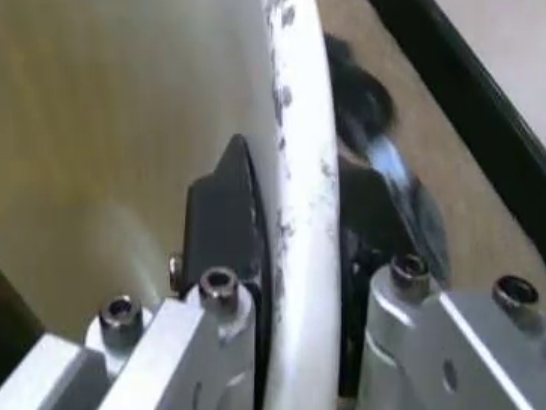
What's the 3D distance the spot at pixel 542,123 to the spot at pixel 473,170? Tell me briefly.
The distance is about 2.2 inches.
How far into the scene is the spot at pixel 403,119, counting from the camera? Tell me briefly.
That's 15.9 inches.
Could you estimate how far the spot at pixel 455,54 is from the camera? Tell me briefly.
The camera is 15.4 inches from the spot at pixel 455,54.
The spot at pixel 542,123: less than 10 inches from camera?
no
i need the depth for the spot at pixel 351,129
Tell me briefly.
It's 15.6 inches away.
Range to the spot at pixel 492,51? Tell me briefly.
14.5 inches, roughly.
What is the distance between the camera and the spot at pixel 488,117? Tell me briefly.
15.1 inches or so.
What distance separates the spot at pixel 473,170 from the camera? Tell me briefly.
Approximately 15.6 inches.
